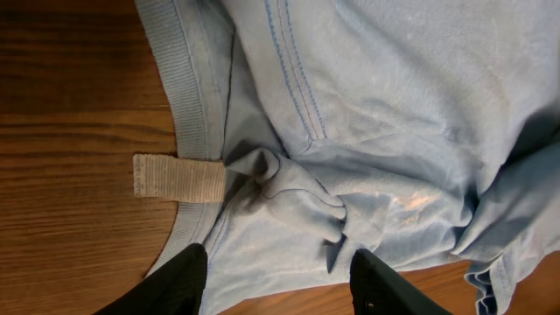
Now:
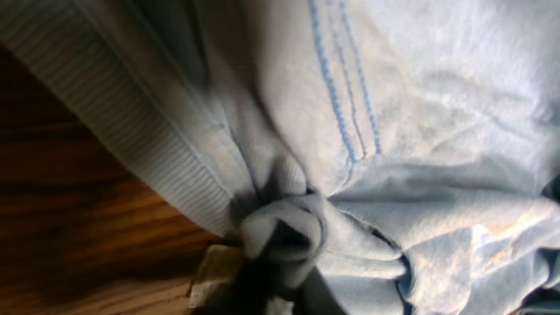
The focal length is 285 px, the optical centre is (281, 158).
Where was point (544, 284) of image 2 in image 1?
[451, 251]
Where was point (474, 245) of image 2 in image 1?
[393, 209]
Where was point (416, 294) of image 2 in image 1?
[347, 229]
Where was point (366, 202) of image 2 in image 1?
[319, 166]
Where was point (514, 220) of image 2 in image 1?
[419, 197]
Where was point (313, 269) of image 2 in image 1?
[279, 191]
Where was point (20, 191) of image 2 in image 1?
[151, 129]
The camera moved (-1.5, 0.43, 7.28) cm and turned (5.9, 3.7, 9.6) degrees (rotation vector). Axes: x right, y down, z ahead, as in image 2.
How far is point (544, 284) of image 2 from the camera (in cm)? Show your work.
Same point in image 1: (451, 251)
Lens distortion: small
Corrected for the turn = (451, 251) rotated by (-5.9, -3.7, -9.6) degrees = (447, 252)
Parallax in x = 447 - 544 = -97 px
Pixels from centre = 447 - 281 = 166 px
Depth = (focal length * move right - pixels from centre * move ahead) / parallax = (285 * (-1.5) - 166 * 7.28) / (-97) = (-427.5 - 1208.48) / (-97) = -1635.98 / (-97) = 16.9 cm
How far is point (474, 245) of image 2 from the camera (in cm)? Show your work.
Same point in image 1: (393, 209)
Lens distortion: small
Corrected for the turn = (393, 209) rotated by (-5.9, -3.7, -9.6) degrees = (384, 220)
Parallax in x = 384 - 474 = -90 px
Pixels from centre = 384 - 281 = 103 px
Depth = (focal length * move right - pixels from centre * move ahead) / parallax = (285 * (-1.5) - 103 * 7.28) / (-90) = (-427.5 - 749.84) / (-90) = -1177.34 / (-90) = 13.1 cm
